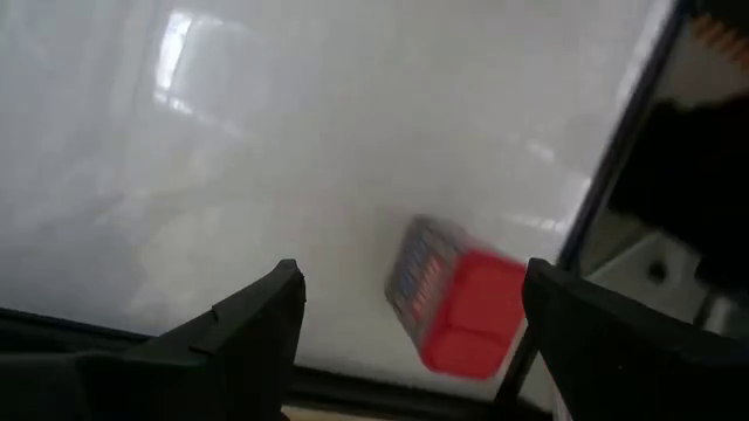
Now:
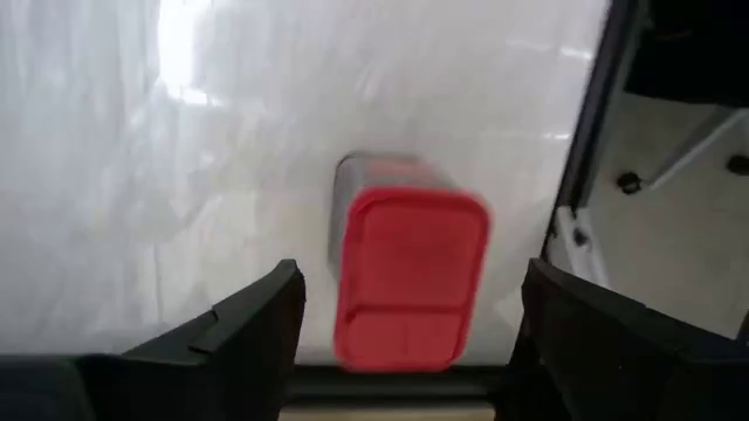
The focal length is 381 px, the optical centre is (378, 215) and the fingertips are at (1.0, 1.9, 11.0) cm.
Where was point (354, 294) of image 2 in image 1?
[448, 315]
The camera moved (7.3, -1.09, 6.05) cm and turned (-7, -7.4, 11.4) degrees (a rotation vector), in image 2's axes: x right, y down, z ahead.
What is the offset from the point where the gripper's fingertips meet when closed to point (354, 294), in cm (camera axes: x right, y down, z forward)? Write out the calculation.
In image 1: (448, 315)
Lens distortion: small
Corrected for the turn = (448, 315) rotated by (7, 7.4, -11.4) degrees = (512, 249)
Shift in x = 512 − 354 = 158 px
Pixels from centre = 512 − 378 = 134 px
Depth = (focal length × move right − pixels from centre × move ahead) / shift = (381 × 7.3 − 134 × 6.05) / 158 = (2781.3 − 810.7) / 158 = 1970.6 / 158 = 12.5 cm
Right of the camera = (x − centre x) × depth / focal length = (354 − 378) × 12.5 / 381 = -0.8 cm
Down from the camera = (y − centre y) × depth / focal length = (294 − 215) × 12.5 / 381 = 2.6 cm
From the fingertips = (right, down, depth) − fingertips = (-0.8, 2.6, 12.5) − (1.0, 1.9, 11.0) = (-1.8, 0.7, 1.5) cm
Between the fingers? maybe
